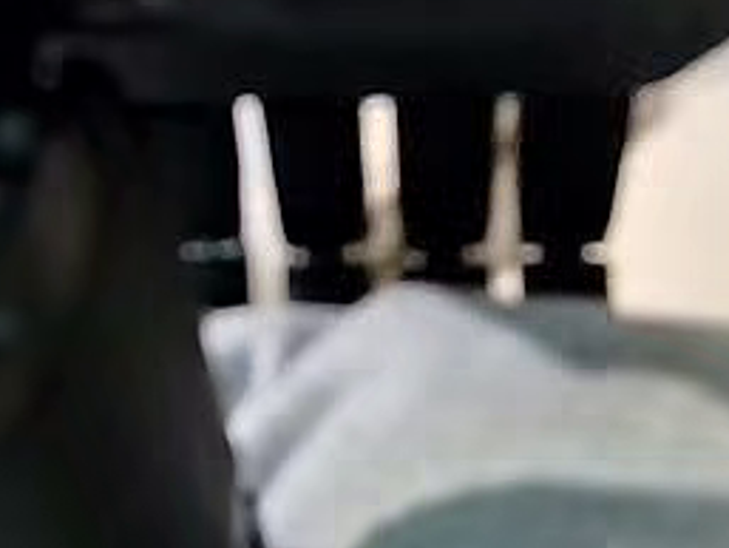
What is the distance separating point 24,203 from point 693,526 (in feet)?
0.208

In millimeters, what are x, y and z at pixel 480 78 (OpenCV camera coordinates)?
(10, -18, 76)

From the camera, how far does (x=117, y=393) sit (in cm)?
5.8

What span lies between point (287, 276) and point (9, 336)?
8.5cm

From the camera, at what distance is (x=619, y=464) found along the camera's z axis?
0.084m

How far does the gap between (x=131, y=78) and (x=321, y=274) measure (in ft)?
0.231

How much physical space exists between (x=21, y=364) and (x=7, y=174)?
12mm

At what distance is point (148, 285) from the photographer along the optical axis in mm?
62

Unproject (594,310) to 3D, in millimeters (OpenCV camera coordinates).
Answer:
(27, 4, 100)

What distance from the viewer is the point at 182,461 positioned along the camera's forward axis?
0.066 m

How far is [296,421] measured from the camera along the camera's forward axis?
10.1 cm

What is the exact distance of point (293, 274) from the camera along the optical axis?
0.136m

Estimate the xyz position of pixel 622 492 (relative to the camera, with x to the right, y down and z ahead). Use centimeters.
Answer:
(2.5, 2.1, 8.1)

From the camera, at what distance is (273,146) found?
126 millimetres

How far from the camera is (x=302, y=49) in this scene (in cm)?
6.7

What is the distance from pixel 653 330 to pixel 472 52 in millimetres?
42

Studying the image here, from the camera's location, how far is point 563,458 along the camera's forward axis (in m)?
0.085

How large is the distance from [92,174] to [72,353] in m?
0.012
